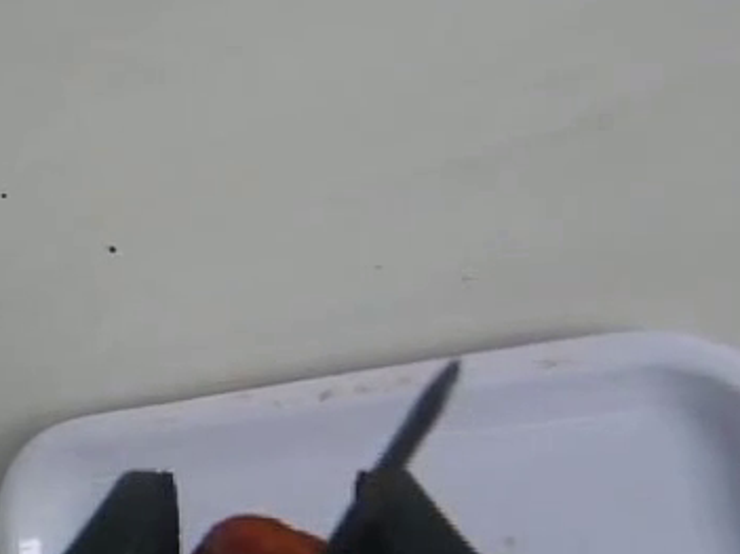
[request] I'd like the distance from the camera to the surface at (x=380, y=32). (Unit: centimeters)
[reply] 23.8 cm
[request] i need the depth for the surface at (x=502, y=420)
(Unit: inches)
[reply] 9.0 in
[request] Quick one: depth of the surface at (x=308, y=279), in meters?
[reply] 0.245 m
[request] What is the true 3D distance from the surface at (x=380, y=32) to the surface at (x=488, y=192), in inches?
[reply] 1.8 in
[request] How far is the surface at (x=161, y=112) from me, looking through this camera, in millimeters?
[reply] 258 mm
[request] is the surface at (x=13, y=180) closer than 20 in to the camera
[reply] yes
